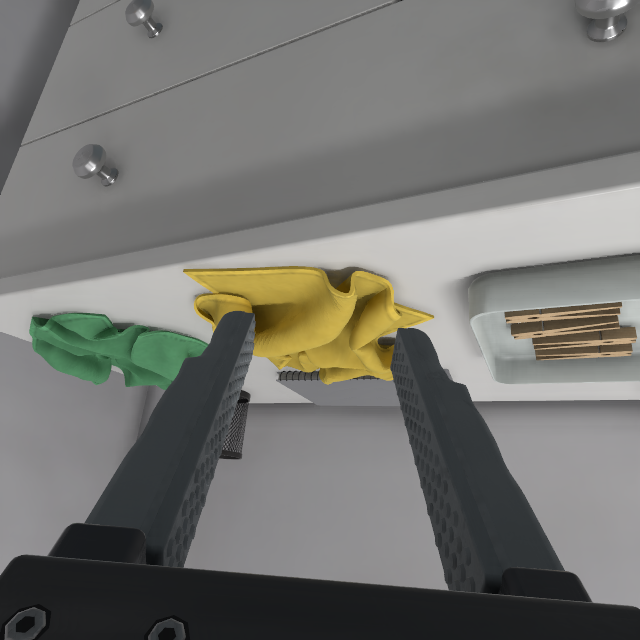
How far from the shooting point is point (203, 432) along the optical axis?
10.0 centimetres

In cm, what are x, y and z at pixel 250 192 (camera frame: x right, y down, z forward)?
(-5.2, -9.5, 34.4)

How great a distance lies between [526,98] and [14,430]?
0.776 metres

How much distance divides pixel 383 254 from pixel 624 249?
0.447 feet

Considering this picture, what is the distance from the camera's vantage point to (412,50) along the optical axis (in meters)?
0.327

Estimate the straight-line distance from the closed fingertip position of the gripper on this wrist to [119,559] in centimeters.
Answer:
11.0

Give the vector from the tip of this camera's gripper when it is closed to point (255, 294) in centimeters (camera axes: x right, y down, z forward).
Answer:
(-5.2, -2.7, 19.2)

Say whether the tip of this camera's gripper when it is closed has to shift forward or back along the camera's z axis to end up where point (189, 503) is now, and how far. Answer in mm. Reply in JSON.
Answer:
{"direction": "back", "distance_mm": 84}

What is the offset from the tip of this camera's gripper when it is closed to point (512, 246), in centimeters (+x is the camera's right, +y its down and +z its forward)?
(11.1, -5.1, 10.1)

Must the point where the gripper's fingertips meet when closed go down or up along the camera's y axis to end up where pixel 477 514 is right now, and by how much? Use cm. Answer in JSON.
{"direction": "down", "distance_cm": 2.9}

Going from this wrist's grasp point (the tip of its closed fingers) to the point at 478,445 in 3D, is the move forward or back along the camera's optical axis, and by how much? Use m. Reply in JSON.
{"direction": "back", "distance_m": 0.064}

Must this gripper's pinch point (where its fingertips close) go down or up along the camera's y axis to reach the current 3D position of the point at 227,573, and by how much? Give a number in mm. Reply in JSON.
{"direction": "down", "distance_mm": 24}

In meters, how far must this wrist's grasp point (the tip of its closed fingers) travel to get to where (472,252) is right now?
0.152

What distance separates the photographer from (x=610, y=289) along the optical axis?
261 mm

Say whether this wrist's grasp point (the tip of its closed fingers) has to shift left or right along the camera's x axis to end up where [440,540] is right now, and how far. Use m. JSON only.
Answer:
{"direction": "right", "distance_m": 0.024}

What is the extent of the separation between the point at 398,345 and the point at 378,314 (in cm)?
17.2

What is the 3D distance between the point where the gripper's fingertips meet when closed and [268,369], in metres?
0.416

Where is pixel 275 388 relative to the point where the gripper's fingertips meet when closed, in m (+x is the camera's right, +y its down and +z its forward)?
(-0.066, 0.092, 0.504)

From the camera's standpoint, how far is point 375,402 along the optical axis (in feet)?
2.122

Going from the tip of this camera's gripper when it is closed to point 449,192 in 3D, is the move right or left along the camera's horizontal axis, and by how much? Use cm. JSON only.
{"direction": "right", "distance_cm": 7.0}
